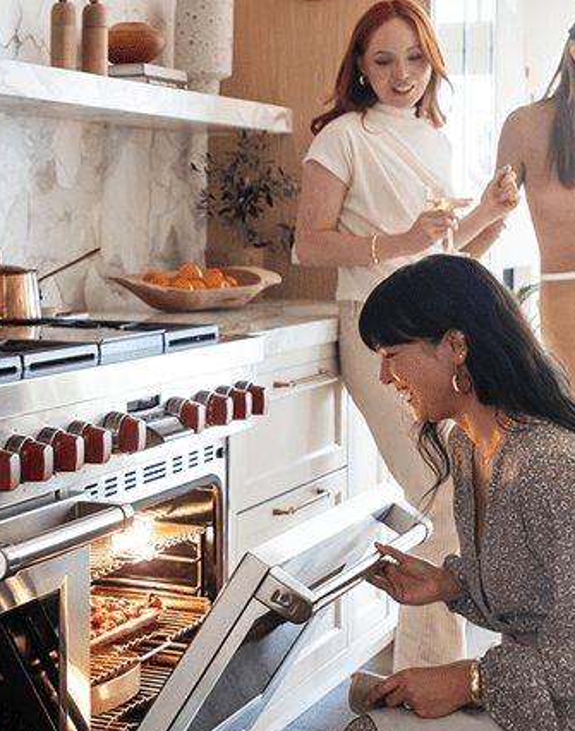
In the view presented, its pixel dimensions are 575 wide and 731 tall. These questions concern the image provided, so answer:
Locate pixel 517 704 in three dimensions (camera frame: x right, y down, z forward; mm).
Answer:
(314, 463, 1785)

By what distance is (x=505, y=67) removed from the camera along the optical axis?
6.82 meters

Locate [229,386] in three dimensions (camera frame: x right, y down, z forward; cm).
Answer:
(-12, 4, 257)

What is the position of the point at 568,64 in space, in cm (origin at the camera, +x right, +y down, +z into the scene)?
(77, -82, 355)

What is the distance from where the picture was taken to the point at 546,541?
71.0 inches

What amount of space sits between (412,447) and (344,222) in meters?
0.60

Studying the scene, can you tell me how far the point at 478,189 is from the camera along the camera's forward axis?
416 centimetres

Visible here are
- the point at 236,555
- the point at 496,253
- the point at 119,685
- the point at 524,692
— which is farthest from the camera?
the point at 496,253

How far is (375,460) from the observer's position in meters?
3.49

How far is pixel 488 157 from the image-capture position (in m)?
4.30

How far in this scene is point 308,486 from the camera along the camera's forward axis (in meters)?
3.09

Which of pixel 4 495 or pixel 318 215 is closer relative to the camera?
pixel 4 495

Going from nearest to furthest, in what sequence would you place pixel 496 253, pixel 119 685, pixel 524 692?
pixel 524 692, pixel 119 685, pixel 496 253

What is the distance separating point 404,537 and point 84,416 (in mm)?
547

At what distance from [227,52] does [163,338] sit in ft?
4.93

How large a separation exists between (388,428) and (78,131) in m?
1.11

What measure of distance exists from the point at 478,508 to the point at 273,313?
138cm

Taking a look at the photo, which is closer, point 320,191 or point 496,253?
point 320,191

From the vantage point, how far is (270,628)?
1941mm

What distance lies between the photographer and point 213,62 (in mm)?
3593

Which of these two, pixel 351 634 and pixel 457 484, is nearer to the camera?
pixel 457 484

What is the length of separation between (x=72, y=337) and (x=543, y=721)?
1.03 meters

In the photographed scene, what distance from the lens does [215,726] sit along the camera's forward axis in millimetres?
2316
